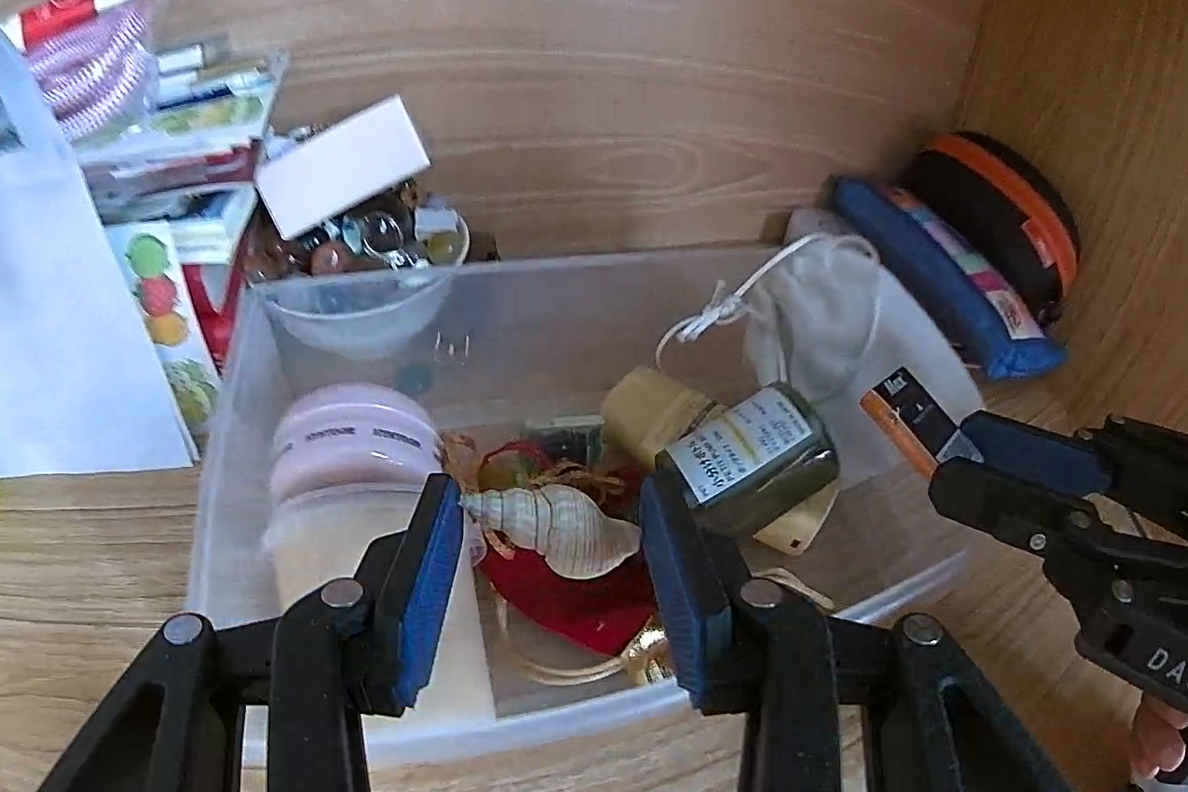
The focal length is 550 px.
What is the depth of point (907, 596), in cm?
11.4
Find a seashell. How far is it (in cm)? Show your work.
Pixel: (556, 521)
Edges: (534, 550), (573, 487)
Size in pixels = sqrt((573 - 534)^2 + (550 - 487)^2) = 74 px
Physical size ≈ 1.6 cm
Depth = focal length * physical size / size in pixels = 550 * 1.6 / 74 = 11.9 cm
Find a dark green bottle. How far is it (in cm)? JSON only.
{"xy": [756, 460], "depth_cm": 15.7}
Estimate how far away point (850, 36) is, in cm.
28.9
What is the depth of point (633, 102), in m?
0.295
